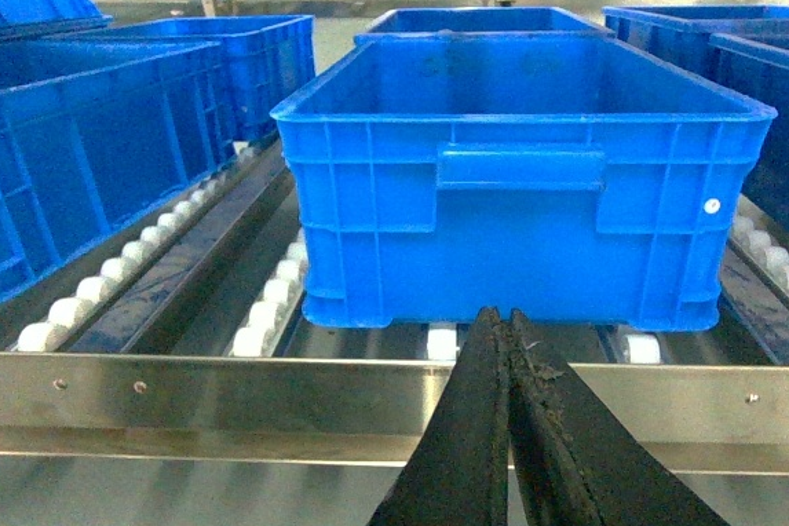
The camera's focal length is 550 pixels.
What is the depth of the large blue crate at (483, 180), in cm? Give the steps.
Physical size ≈ 28.9 cm
Edge pixels: (296, 178), (740, 183)
Size in pixels = √((740 − 296)² + (183 − 178)²) = 444 px
Depth = focal length × physical size ÷ size in pixels = 550 × 28.9 ÷ 444 = 35.8 cm
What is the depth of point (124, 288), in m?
0.520
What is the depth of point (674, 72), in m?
0.480
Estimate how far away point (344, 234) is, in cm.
38.3
